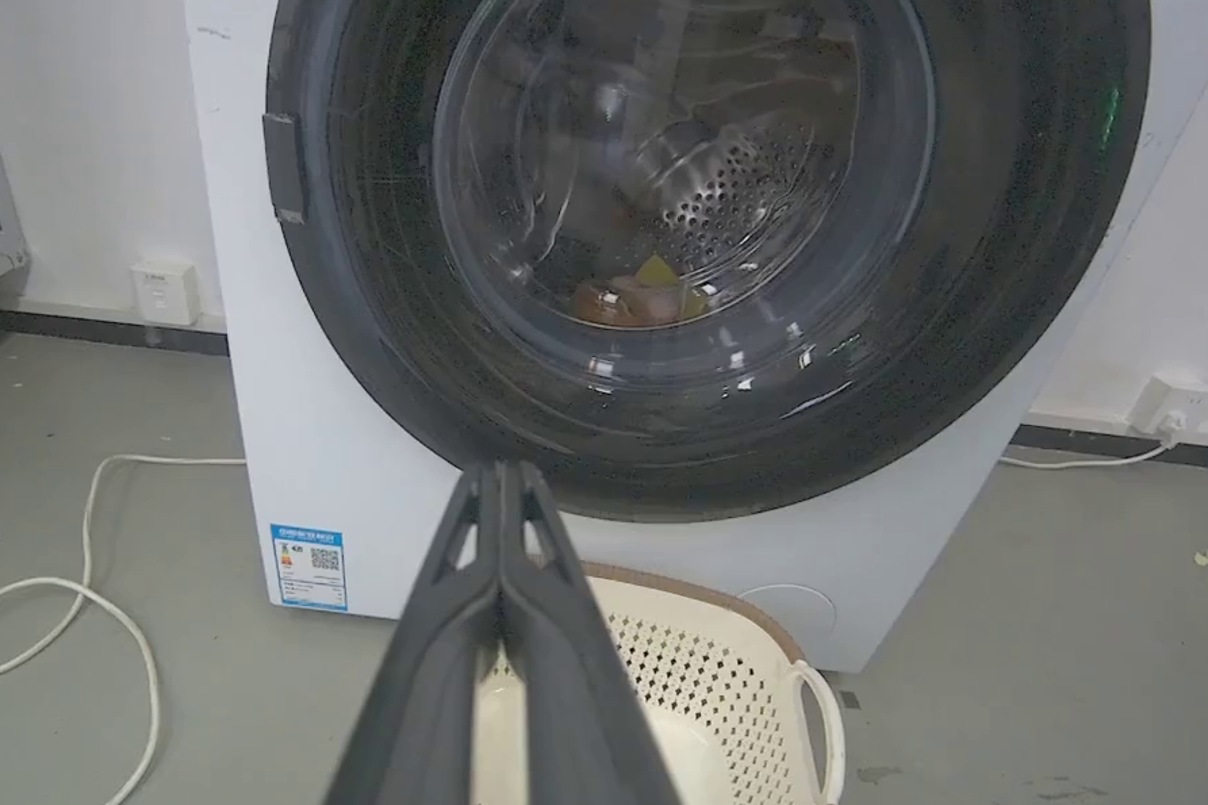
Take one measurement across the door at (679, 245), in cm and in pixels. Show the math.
Real size ≈ 49.1 cm
Opposite edges: (288, 245), (1097, 245)
Size in the image = 1097 − 288 = 809 px
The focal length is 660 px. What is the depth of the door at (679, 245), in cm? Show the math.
Distance from the camera = focal length × real size / size in the image = 660 × 49.1 / 809 = 40.1 cm
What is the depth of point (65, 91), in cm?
95.7
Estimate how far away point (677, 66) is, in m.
0.411
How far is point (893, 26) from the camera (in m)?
0.368
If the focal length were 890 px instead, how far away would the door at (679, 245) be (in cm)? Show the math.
Distance from the camera = focal length × real size / size in the image = 890 × 49.1 / 809 = 54.0 cm
